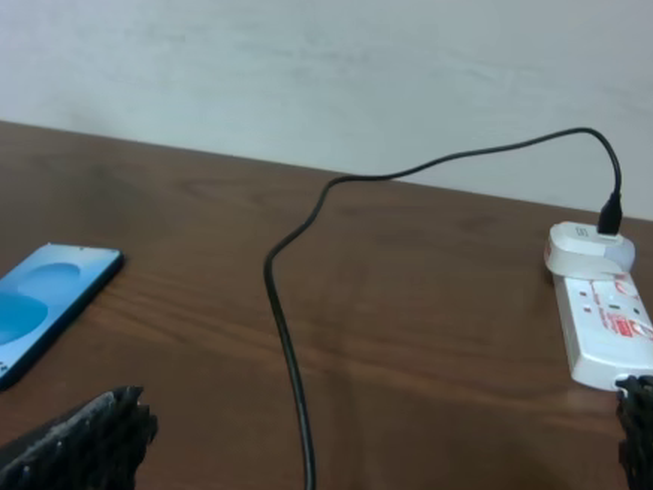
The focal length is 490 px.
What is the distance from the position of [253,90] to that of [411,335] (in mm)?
395

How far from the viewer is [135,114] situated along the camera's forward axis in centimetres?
67.7

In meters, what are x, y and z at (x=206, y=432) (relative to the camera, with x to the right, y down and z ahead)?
(-0.070, 0.110, 0.291)

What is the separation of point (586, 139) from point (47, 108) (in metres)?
0.711

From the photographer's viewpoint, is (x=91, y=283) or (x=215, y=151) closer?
(x=91, y=283)

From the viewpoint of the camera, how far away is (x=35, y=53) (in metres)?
0.674

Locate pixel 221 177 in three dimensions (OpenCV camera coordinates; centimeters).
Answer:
(-12.7, -8.4, 61.7)

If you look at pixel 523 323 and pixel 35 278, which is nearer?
pixel 523 323

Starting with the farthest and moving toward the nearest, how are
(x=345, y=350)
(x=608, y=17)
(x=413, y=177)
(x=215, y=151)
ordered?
(x=215, y=151) > (x=413, y=177) > (x=608, y=17) > (x=345, y=350)

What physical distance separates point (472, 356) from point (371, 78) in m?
0.363

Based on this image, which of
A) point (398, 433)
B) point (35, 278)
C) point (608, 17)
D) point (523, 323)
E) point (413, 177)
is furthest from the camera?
point (413, 177)

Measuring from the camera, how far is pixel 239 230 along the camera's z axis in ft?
1.635

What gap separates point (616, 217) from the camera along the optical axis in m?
0.387

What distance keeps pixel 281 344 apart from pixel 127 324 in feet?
0.383

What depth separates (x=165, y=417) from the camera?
30.0cm

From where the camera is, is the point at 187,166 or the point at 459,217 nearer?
the point at 459,217

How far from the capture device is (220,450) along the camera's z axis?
0.917 ft

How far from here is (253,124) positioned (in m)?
0.639

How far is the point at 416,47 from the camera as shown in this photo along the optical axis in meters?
0.542

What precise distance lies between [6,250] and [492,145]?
0.513m

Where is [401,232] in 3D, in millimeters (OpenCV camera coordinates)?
(79, -13, 506)

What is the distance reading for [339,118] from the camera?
0.605 metres

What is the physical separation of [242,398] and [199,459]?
0.155 ft
